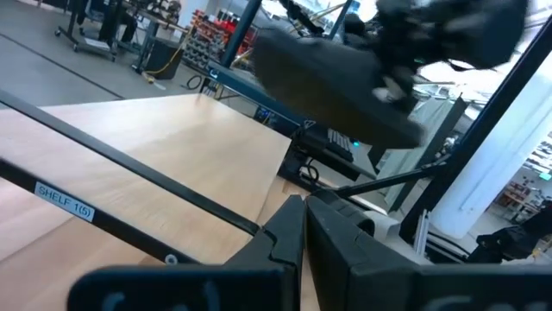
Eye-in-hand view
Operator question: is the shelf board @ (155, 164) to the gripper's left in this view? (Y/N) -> Y.
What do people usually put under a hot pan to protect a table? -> A trivet or heat mat
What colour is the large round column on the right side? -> White
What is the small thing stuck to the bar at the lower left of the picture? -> It is a printed shelf label.
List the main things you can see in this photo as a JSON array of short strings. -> ["wooden boards", "dark metal bars", "shelf label", "black gripper", "blurry dark object", "white column", "yellow cable"]
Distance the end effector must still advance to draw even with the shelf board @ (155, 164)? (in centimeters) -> 11.9 centimetres.
